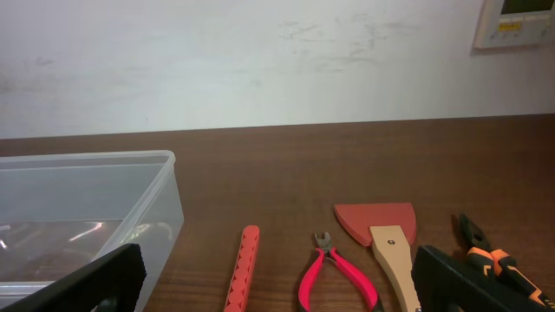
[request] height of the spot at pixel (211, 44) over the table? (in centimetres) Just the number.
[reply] 18.0
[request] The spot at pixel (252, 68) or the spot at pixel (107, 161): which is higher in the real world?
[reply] spot at pixel (252, 68)
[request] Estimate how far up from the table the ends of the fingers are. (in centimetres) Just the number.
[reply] 17.1
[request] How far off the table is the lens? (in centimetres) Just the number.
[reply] 24.7
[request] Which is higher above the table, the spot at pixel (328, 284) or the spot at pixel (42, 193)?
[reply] spot at pixel (42, 193)
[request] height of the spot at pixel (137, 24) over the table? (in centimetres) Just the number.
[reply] 22.7
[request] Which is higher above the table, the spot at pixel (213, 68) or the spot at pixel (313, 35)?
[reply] spot at pixel (313, 35)
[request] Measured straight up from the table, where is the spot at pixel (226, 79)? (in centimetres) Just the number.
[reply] 10.9
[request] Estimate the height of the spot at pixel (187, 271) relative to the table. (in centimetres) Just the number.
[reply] 0.0
